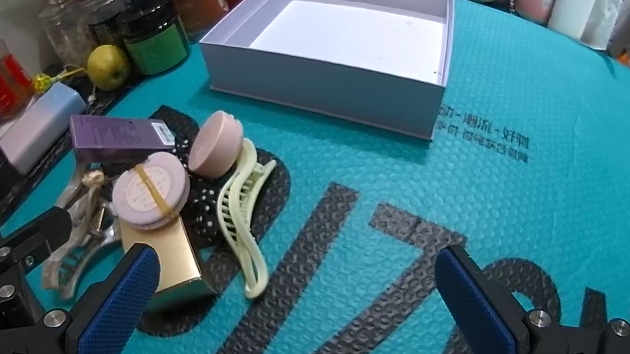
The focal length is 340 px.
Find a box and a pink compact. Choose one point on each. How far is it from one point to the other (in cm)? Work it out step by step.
Box: pixel (348, 34), depth ≈ 37.6 cm
Pink compact: pixel (215, 150), depth ≈ 22.3 cm
Offset in the image plane ≈ 17.7 cm
Depth offset = 37.6 - 22.3 = 15.3 cm
Straight-line distance = √(offset in the image plane² + depth offset²) = √(17.7² + 15.3²) = 23.4 cm
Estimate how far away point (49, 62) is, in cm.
39.2
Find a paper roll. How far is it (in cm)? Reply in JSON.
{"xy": [566, 24], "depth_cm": 35.2}
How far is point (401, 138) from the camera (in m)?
0.273
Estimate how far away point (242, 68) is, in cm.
29.8
